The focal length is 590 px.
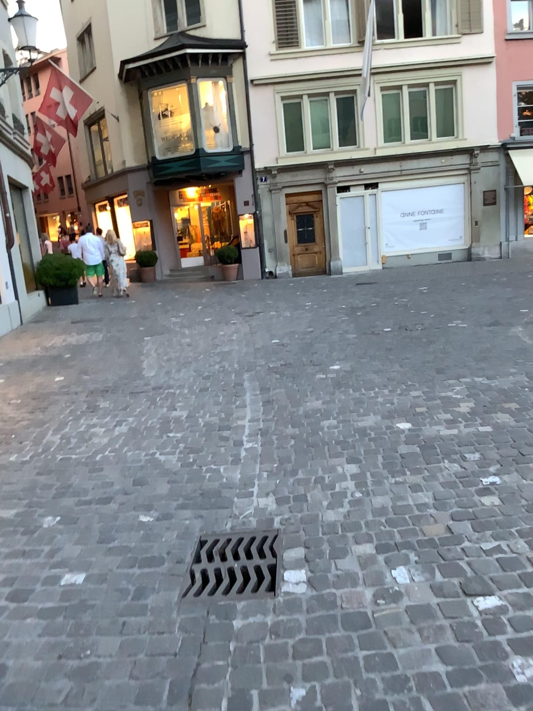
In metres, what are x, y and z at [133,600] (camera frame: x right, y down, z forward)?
(-0.50, 0.95, 2.24)

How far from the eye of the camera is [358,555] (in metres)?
2.40

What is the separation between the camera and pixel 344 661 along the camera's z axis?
1.82m

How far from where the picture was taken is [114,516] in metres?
2.92

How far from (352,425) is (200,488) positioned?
1.21 m

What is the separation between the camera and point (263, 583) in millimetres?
2309

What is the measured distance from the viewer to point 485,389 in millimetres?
4277

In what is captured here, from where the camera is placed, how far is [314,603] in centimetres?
213

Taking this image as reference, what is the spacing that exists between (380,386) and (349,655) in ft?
9.87

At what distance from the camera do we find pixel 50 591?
7.59ft

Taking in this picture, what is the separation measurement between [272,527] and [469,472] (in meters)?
1.06

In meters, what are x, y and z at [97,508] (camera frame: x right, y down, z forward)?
(-0.86, 0.82, 3.02)

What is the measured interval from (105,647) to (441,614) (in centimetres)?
113

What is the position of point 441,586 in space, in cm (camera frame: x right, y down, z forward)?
(63, 85, 212)

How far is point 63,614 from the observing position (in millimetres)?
2170

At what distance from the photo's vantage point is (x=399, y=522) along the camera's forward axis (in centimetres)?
262

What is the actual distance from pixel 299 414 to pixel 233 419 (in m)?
0.49
